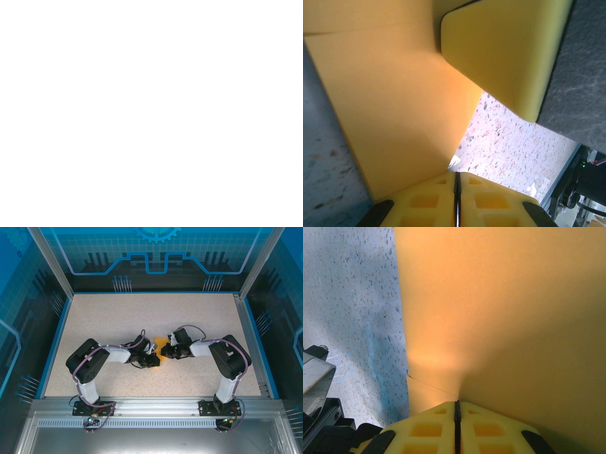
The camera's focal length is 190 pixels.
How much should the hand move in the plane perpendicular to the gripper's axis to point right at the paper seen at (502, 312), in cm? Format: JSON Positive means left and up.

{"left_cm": -1.6, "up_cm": 5.2}

